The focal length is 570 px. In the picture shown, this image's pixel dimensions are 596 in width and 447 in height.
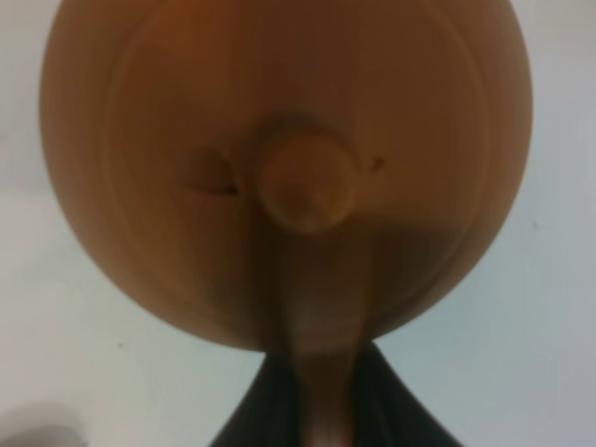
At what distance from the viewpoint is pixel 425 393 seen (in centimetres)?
39.4

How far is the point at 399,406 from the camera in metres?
0.089

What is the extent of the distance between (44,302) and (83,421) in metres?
0.102

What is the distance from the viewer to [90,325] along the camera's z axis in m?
0.258

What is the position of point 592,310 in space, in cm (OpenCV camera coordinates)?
(17.9, 5.3, 35.0)

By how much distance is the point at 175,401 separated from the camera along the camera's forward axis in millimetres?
367

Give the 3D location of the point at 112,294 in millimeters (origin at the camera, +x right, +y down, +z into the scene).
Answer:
(-84, 32, 258)

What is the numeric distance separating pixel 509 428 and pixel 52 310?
30.2cm

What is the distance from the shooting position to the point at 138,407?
13.21 inches

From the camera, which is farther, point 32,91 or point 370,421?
point 32,91

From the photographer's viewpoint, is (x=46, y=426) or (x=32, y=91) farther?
(x=46, y=426)

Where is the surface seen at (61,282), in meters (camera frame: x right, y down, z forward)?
(-0.093, 0.023, 0.227)

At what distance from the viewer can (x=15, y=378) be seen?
235mm

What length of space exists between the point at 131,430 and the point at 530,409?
0.254 metres

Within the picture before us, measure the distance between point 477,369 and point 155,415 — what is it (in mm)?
209

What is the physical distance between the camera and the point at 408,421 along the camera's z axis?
0.084 meters

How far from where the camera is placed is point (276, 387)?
9.6 cm

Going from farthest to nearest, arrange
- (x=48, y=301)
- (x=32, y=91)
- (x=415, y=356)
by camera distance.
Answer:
(x=415, y=356) > (x=48, y=301) > (x=32, y=91)

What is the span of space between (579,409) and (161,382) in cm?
26.8

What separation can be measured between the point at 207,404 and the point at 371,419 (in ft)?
1.125

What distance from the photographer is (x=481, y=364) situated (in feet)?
1.224

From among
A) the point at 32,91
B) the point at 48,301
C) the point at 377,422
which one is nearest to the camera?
the point at 377,422

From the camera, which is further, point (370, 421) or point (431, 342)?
point (431, 342)
